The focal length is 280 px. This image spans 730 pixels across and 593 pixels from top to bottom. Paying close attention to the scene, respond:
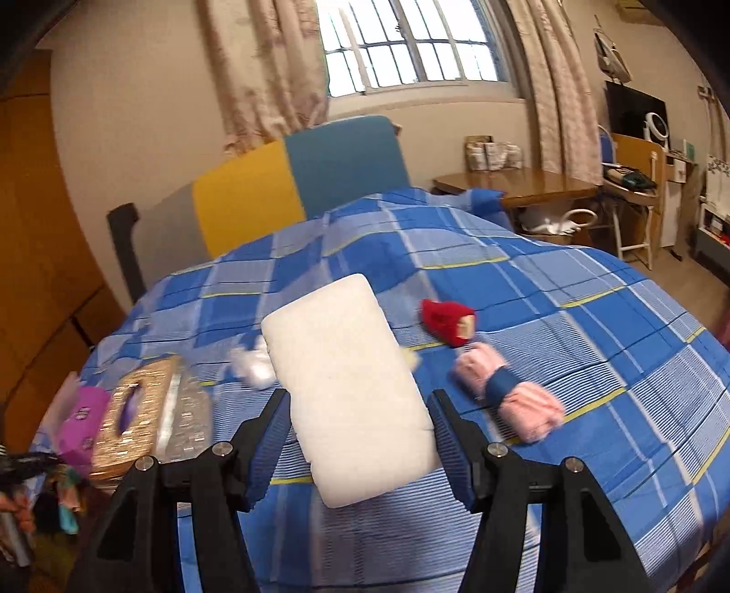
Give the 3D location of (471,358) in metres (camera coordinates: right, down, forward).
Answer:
(0.113, 0.041, 0.266)

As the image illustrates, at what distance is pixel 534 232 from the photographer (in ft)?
2.62

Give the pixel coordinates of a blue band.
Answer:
(506,392)

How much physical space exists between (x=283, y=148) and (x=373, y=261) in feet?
2.06

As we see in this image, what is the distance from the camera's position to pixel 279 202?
33.76 inches

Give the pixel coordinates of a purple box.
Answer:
[80, 422]

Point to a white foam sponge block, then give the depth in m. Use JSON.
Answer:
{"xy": [346, 387], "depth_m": 0.110}

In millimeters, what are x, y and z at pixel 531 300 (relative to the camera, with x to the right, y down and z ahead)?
(258, -26, 361)

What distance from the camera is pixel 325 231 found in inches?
28.04

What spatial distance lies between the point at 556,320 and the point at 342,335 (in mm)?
340

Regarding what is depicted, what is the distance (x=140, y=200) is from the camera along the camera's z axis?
955 mm

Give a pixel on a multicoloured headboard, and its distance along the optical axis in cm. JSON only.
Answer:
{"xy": [292, 183], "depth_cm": 84.2}

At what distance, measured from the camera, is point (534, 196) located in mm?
680

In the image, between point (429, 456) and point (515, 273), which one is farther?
point (515, 273)

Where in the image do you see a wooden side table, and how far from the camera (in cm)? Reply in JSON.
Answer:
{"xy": [515, 187], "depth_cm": 77.3}

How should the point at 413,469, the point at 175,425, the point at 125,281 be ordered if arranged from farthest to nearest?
the point at 125,281
the point at 175,425
the point at 413,469

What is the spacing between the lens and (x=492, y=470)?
0.215ft

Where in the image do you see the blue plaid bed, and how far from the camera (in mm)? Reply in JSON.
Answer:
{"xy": [570, 328], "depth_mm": 296}

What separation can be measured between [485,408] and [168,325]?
70.6 centimetres

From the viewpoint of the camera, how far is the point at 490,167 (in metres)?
1.05

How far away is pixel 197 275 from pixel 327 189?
498 mm

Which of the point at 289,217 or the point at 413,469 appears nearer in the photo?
the point at 413,469

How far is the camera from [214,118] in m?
0.85
